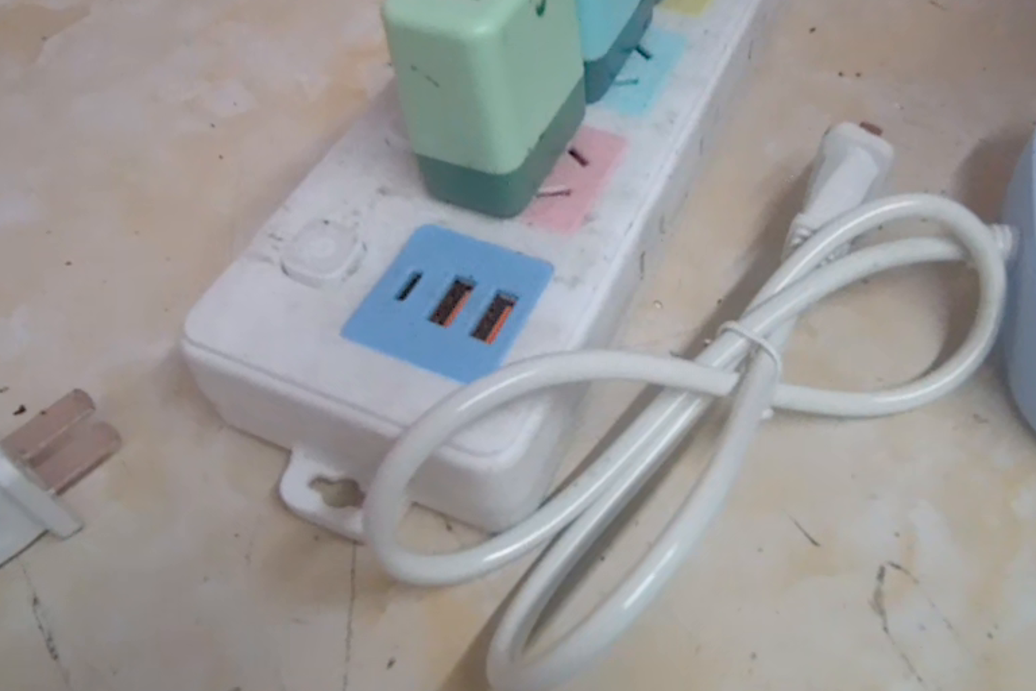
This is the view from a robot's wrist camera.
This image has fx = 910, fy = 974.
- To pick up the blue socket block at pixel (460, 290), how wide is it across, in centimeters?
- About 3 cm.
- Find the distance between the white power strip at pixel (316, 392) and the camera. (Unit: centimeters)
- The camera is 18 cm from the white power strip at pixel (316, 392).
